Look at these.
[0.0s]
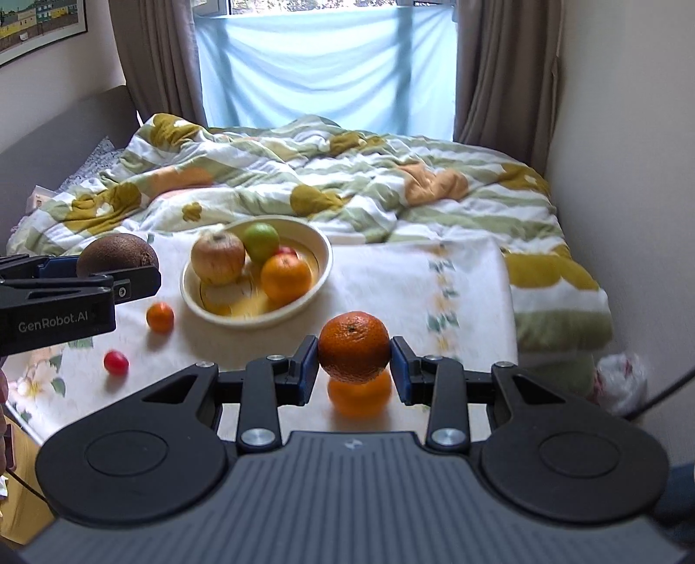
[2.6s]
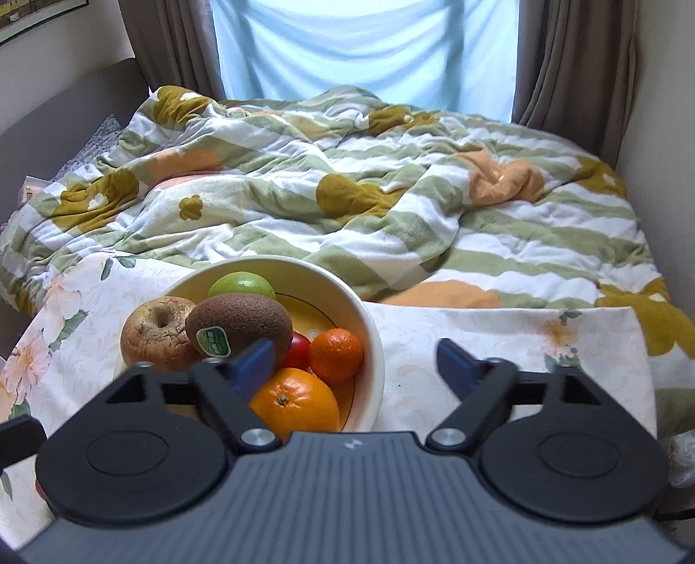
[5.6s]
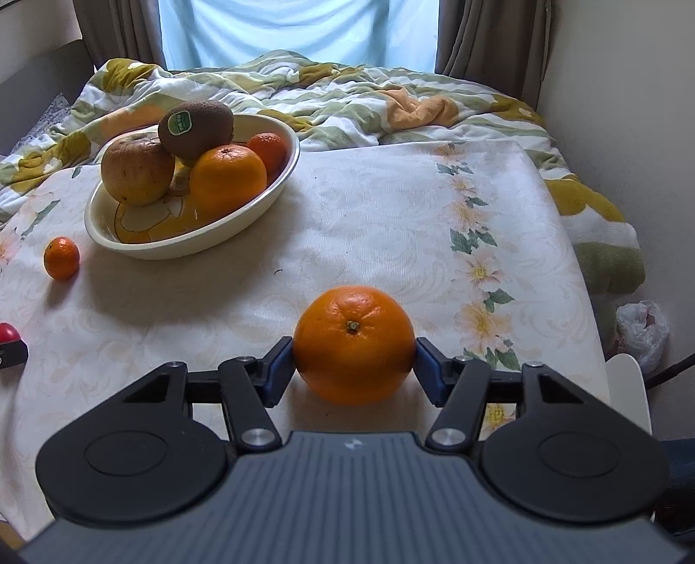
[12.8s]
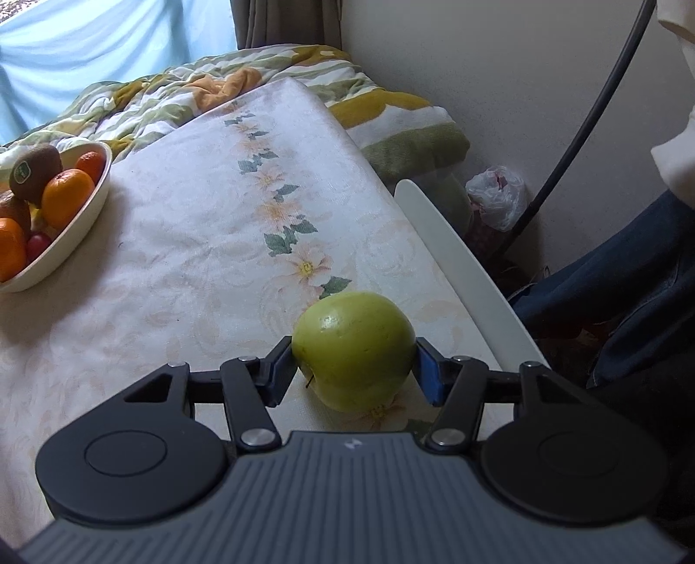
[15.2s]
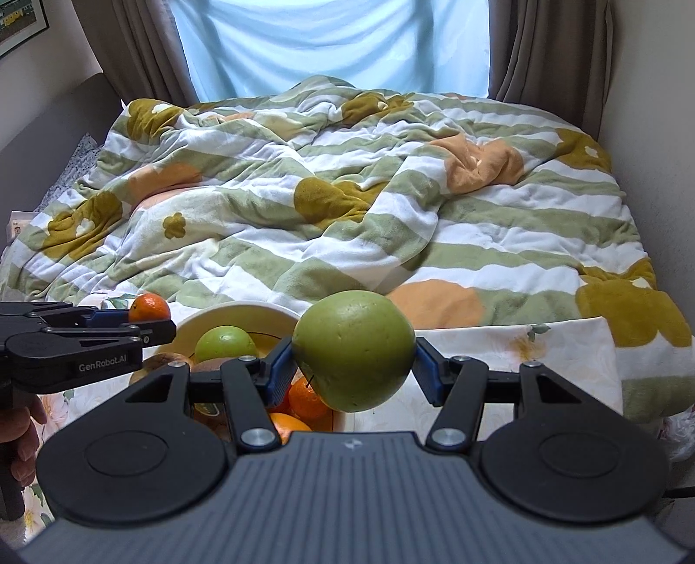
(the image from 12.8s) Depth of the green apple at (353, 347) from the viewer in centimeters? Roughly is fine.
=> 11cm
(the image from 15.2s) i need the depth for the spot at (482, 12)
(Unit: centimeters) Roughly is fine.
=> 85cm
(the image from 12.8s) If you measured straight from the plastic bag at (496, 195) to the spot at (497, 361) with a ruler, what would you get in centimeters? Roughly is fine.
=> 57cm
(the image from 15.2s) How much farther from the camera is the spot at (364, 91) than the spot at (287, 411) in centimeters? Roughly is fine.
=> 77cm
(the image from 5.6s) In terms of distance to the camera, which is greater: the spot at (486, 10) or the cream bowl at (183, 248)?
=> the spot at (486, 10)
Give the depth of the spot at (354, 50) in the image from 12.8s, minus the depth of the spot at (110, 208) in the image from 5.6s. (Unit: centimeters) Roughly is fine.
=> 82cm
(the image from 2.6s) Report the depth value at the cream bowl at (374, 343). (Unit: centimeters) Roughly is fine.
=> 19cm
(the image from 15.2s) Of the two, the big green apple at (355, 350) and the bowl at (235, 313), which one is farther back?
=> the bowl
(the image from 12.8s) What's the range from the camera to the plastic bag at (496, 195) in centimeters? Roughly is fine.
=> 64cm
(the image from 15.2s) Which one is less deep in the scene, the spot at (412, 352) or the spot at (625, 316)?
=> the spot at (412, 352)
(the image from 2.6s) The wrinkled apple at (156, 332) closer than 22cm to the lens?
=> yes
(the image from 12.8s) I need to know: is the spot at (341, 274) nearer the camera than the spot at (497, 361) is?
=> no
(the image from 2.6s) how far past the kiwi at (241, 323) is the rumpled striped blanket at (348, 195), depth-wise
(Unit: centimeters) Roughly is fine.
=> 45cm
